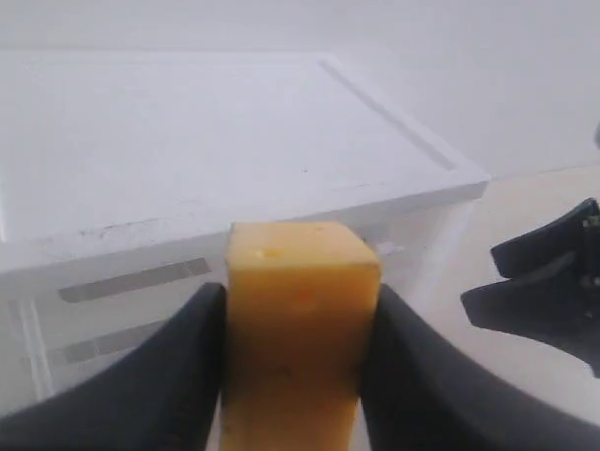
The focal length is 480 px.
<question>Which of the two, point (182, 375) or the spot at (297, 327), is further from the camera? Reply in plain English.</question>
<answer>The spot at (297, 327).</answer>
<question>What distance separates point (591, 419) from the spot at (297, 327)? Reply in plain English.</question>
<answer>21.4 inches</answer>
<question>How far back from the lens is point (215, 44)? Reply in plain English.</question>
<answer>18.1 inches, roughly.</answer>
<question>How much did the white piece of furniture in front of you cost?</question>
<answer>I can't tell from the photo.</answer>
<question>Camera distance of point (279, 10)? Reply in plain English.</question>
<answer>Looks like 18.2 inches.</answer>
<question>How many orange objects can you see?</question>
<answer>I can see one orange object.</answer>
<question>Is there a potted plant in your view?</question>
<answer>No, there isn't.</answer>
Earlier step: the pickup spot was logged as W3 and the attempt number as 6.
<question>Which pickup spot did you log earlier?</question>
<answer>Pickup spot W3.</answer>
